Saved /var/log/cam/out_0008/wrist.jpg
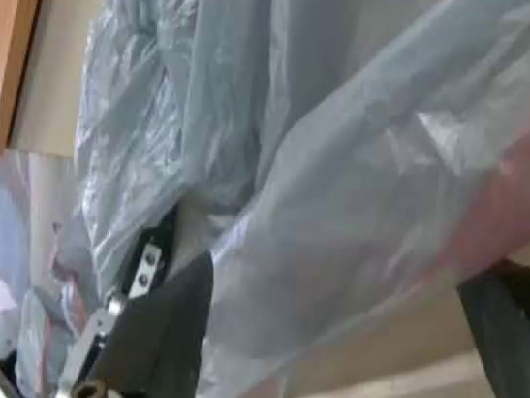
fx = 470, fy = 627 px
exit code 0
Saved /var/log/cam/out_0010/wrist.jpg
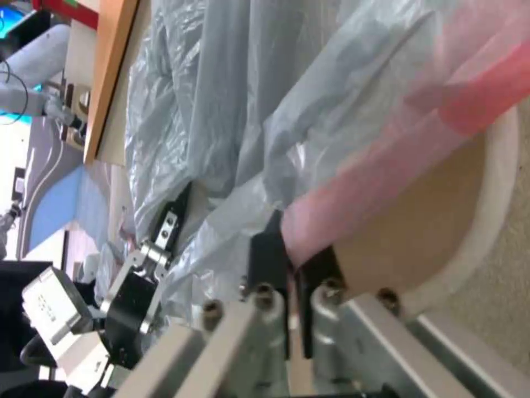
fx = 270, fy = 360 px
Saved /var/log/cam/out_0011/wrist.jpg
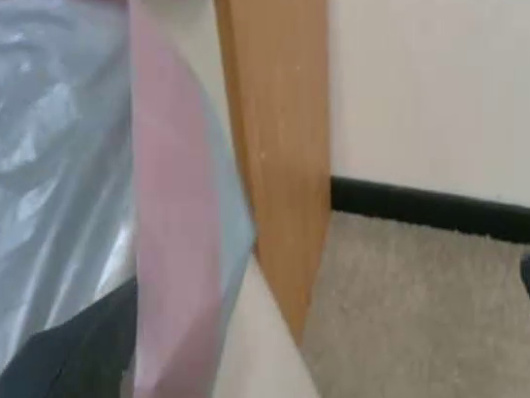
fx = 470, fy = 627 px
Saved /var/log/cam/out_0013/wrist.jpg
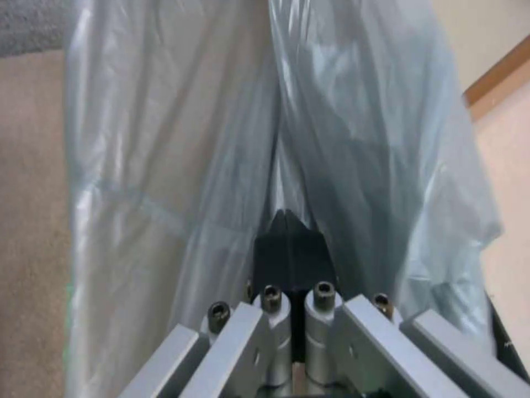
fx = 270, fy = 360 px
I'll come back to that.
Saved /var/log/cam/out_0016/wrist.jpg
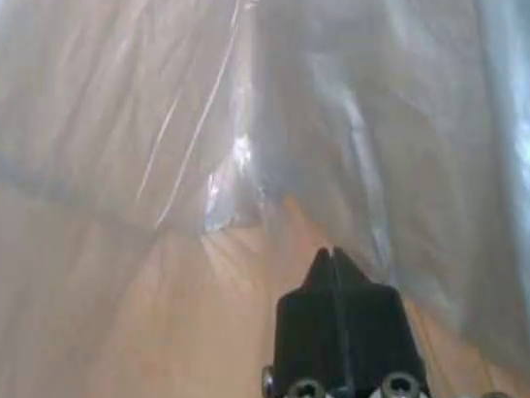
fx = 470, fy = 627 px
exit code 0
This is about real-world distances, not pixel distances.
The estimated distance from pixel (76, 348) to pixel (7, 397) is 0.048 m.
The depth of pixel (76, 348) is 0.340 m.
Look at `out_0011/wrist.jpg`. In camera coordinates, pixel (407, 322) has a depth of 0.658 m.
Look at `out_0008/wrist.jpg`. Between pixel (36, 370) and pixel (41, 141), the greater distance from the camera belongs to pixel (36, 370).
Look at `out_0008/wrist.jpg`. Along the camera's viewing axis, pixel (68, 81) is 0.468 m out.
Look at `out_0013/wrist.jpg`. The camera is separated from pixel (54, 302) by 0.375 m.
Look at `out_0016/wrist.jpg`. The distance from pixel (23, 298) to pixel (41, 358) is 0.034 m.
